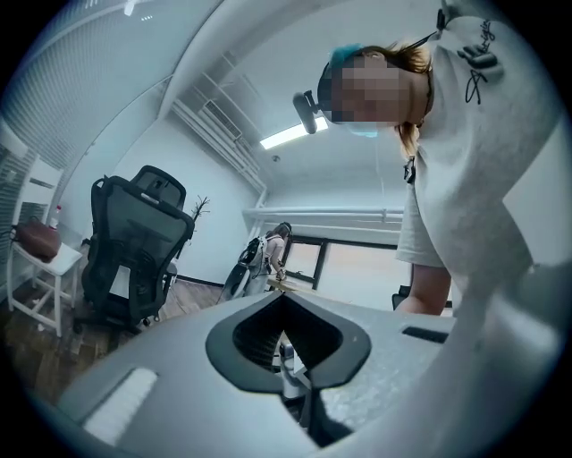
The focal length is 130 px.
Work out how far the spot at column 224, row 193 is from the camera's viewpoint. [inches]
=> about 115.3 in
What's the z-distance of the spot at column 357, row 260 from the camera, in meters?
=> about 2.342 m
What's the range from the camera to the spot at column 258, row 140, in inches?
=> about 108.9 in
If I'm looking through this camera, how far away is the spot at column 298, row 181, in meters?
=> about 3.506 m
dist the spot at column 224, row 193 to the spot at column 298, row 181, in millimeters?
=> about 1884 mm
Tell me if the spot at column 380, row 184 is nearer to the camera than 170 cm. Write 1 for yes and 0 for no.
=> 0
